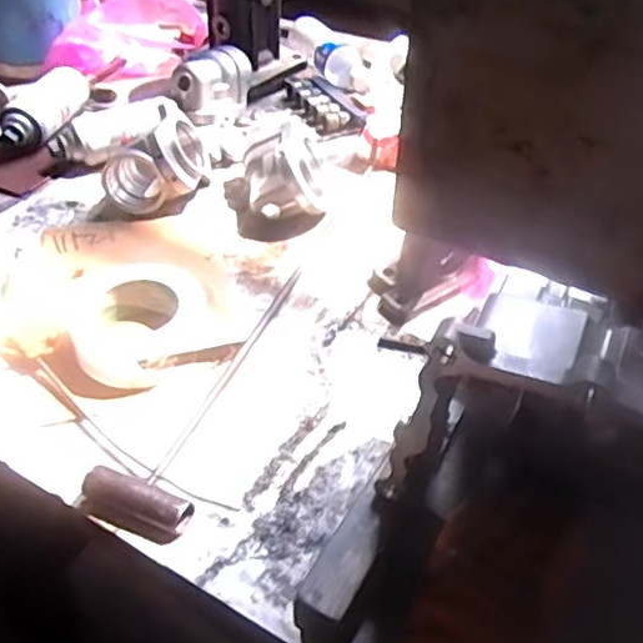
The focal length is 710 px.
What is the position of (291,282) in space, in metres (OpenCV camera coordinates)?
(-0.031, -0.041, 0.745)

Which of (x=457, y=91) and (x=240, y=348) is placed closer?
(x=457, y=91)

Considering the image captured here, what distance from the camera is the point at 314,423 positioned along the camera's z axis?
2.035ft

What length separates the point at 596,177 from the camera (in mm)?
221

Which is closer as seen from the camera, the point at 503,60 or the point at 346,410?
the point at 503,60

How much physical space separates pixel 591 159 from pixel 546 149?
0.046 ft

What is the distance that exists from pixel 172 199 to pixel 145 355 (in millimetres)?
269

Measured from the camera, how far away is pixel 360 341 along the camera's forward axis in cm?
69.8

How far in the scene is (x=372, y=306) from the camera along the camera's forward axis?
2.408 feet

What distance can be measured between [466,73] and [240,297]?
0.530 m

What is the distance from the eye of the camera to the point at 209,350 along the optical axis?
64.9 centimetres

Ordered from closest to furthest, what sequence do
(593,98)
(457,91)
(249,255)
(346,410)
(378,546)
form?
(593,98) < (457,91) < (378,546) < (346,410) < (249,255)

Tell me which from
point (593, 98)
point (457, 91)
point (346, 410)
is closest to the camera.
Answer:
point (593, 98)

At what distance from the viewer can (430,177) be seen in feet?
0.825

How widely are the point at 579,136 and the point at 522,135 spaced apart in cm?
1.8

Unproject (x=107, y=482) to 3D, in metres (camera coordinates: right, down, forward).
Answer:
(-0.158, 0.119, 0.544)

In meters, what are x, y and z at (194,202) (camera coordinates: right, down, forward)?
(-0.151, -0.141, 0.848)

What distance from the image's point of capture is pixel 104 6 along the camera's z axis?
110.3cm

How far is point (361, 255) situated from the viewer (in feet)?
2.561

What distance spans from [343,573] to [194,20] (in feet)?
3.223

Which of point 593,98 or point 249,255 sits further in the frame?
point 249,255

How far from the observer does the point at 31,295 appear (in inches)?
28.73

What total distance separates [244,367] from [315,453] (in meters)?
0.107
